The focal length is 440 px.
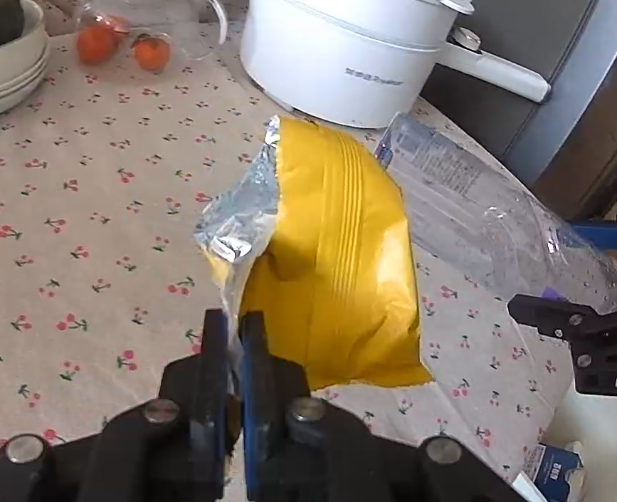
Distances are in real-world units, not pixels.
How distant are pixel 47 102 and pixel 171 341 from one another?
26.5 centimetres

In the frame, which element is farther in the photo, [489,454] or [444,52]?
[444,52]

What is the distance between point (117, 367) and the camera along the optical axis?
22.8 centimetres

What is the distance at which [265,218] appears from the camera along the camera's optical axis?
0.427 ft

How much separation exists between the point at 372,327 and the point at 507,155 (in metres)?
0.63

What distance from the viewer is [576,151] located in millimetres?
618

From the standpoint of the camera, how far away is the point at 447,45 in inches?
18.53

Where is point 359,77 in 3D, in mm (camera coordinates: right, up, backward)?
(53, 163, -393)

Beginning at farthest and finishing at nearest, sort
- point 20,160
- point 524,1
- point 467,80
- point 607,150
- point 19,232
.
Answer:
1. point 607,150
2. point 467,80
3. point 524,1
4. point 20,160
5. point 19,232

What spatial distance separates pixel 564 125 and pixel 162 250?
58.4 centimetres

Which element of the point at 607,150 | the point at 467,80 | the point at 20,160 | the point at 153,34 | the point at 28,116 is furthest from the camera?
the point at 607,150

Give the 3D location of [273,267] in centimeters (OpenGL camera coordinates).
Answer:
(-1.0, -0.5, -12.7)

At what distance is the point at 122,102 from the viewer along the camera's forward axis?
37.8 cm

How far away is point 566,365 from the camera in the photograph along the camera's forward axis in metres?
0.35

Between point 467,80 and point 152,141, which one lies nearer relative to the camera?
point 152,141

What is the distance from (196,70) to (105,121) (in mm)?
137

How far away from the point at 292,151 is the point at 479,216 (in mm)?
147

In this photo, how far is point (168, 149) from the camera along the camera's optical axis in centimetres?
35.6

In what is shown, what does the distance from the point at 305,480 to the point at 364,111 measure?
0.41m

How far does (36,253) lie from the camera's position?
25.0 cm

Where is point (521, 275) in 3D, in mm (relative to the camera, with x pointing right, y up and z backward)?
(125, -16, -234)

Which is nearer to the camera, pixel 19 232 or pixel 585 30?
pixel 19 232

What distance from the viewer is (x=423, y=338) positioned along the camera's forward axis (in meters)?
0.32
